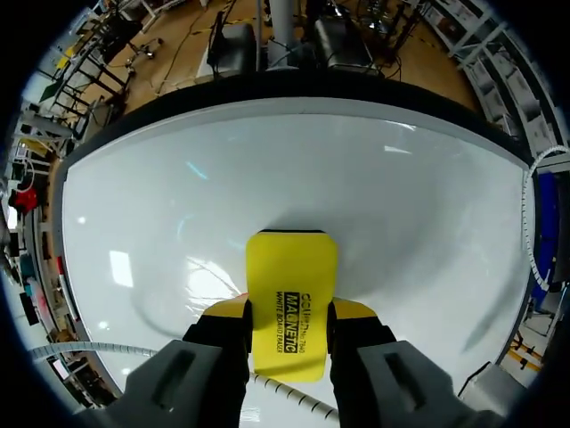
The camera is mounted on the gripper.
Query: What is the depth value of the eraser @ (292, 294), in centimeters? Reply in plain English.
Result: The camera depth at the eraser @ (292, 294) is 9.2 cm.
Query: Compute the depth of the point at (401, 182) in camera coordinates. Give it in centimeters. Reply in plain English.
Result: Measured from the camera, the point at (401, 182) is 12.0 cm away.
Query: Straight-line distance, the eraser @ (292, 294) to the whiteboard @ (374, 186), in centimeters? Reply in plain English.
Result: The estimated distance from the whiteboard @ (374, 186) to the eraser @ (292, 294) is 8.9 cm.
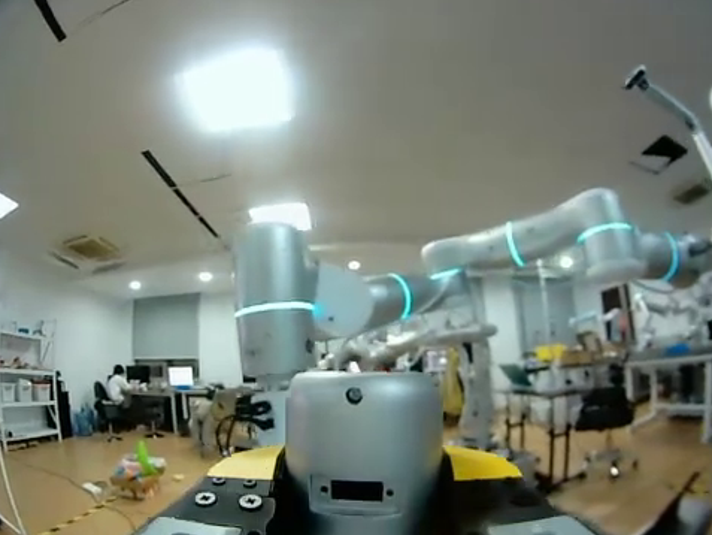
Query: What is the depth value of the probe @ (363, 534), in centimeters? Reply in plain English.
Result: The camera depth at the probe @ (363, 534) is 6.2 cm.
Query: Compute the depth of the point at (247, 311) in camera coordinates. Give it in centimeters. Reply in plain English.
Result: Measured from the camera, the point at (247, 311) is 34.6 cm away.
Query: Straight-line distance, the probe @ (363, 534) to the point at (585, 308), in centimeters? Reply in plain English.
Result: The estimated distance from the point at (585, 308) to the probe @ (363, 534) is 556.1 cm.
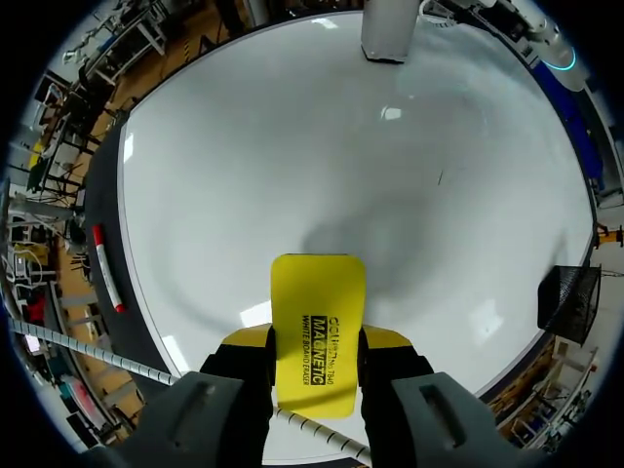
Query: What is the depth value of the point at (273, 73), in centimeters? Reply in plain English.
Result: The camera depth at the point at (273, 73) is 17.1 cm.
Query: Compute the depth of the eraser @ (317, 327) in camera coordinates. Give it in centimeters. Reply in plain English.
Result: Measured from the camera, the eraser @ (317, 327) is 9.4 cm away.
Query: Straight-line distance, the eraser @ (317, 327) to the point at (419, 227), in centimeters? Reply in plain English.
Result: The estimated distance from the point at (419, 227) to the eraser @ (317, 327) is 11.5 cm.
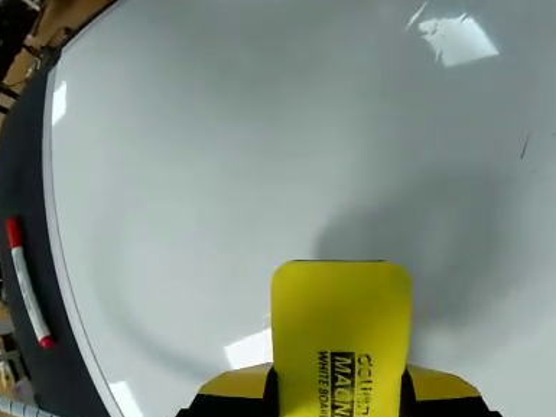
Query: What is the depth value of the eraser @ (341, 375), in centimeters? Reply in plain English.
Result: The camera depth at the eraser @ (341, 375) is 8.5 cm.
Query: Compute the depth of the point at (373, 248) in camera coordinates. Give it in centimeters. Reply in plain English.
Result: Measured from the camera, the point at (373, 248) is 14.7 cm away.
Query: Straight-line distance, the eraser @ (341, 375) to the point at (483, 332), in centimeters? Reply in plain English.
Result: The estimated distance from the point at (483, 332) to the eraser @ (341, 375) is 9.8 cm.
